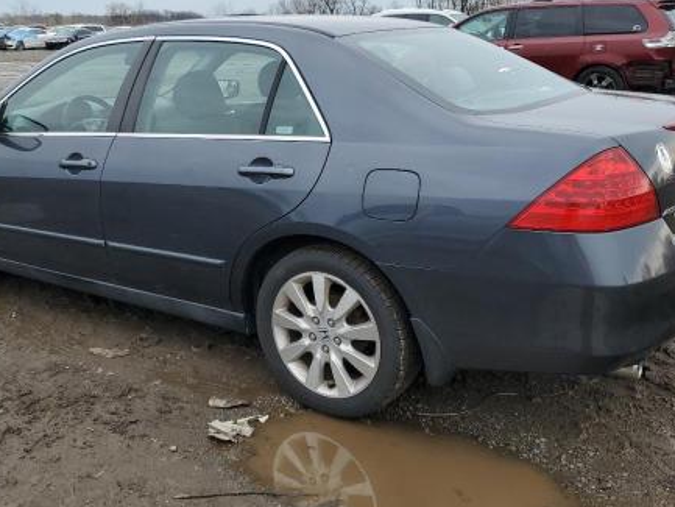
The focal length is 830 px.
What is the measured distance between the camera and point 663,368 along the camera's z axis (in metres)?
3.70

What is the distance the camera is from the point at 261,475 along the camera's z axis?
9.64ft

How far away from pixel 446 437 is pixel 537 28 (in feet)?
33.1

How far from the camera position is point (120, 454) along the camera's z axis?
9.97ft

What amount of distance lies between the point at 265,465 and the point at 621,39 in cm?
1008

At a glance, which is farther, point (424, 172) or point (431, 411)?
point (431, 411)

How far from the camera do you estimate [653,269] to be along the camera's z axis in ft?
9.03

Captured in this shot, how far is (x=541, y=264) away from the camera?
2707 mm

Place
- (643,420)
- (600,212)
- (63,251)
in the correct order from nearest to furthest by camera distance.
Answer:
(600,212)
(643,420)
(63,251)

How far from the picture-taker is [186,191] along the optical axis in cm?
341

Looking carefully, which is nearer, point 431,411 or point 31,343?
point 431,411

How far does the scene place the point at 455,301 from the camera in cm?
287

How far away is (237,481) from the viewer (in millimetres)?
2893

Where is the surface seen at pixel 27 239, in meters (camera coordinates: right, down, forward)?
(-1.58, -0.07, 4.12)

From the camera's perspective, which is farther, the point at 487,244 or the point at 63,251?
the point at 63,251

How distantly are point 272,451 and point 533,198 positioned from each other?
1320 millimetres

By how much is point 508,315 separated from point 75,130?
2.31 metres

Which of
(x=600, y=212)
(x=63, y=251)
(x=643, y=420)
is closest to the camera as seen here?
(x=600, y=212)

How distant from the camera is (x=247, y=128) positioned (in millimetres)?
3367

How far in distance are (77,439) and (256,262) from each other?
0.98 metres

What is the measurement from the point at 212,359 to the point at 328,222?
1.18 meters

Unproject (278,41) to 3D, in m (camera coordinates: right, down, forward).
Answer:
(-0.25, -0.88, 3.40)

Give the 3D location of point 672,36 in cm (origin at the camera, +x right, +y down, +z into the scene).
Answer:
(446, -290, 1125)
